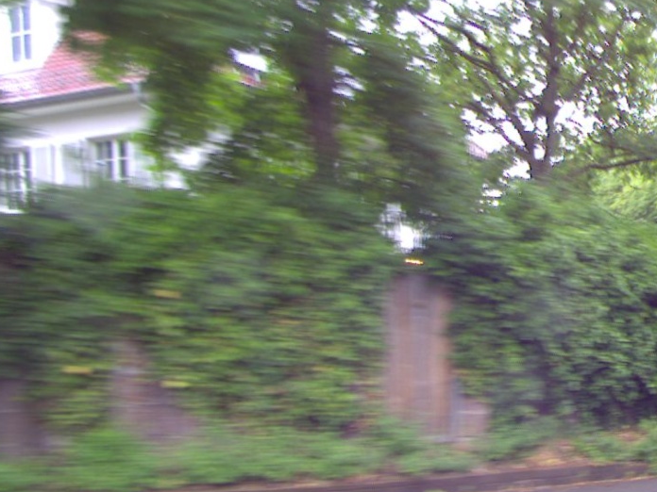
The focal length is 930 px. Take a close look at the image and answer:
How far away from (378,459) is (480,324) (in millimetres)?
2130

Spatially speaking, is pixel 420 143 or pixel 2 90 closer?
pixel 2 90

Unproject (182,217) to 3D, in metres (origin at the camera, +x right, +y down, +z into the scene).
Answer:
(-1.29, -0.24, 9.27)

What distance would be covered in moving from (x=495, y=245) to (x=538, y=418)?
214cm

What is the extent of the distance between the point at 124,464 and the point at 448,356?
3.82m

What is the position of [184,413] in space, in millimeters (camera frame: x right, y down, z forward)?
(-1342, 1561, 9442)

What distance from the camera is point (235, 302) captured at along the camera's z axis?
9.49 metres

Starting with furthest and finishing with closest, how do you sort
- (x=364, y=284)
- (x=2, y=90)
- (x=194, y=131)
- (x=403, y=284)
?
1. (x=194, y=131)
2. (x=403, y=284)
3. (x=364, y=284)
4. (x=2, y=90)

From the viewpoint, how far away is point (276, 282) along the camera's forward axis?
31.9 ft

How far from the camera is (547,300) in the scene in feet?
36.3

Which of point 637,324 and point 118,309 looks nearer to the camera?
point 118,309

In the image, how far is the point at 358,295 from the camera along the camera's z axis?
9991 millimetres

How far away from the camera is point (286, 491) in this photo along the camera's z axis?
9.02m

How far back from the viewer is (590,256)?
11.5 metres

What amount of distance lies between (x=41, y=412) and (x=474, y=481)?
4287mm

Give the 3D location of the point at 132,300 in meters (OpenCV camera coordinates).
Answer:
(-1.76, 0.51, 9.40)

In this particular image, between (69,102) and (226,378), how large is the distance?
11.5m

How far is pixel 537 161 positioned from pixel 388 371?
486cm

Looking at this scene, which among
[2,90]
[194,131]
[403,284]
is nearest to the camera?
[2,90]

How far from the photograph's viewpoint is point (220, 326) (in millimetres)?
9421

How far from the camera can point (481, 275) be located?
422 inches

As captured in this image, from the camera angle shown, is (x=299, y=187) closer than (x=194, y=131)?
Yes

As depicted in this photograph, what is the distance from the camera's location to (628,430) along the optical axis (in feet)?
40.9
